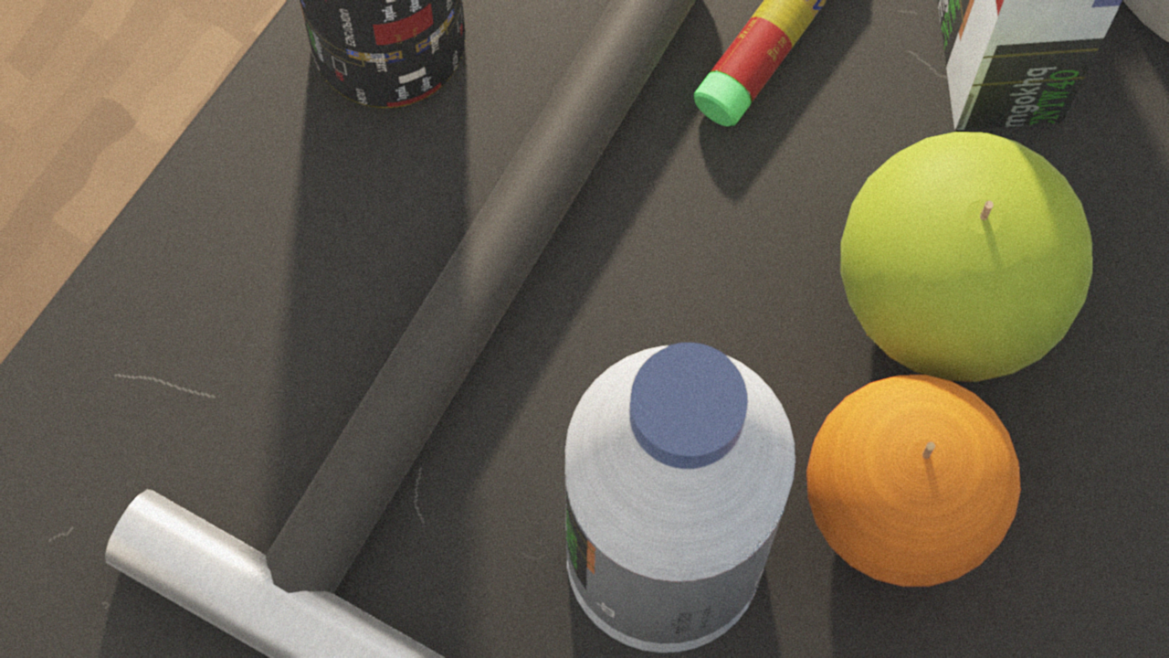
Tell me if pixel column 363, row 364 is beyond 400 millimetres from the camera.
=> yes
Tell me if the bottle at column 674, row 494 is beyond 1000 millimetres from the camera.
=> no
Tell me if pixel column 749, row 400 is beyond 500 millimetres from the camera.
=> yes
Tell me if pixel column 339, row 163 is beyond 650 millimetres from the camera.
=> yes
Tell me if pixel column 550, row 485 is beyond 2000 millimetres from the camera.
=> no
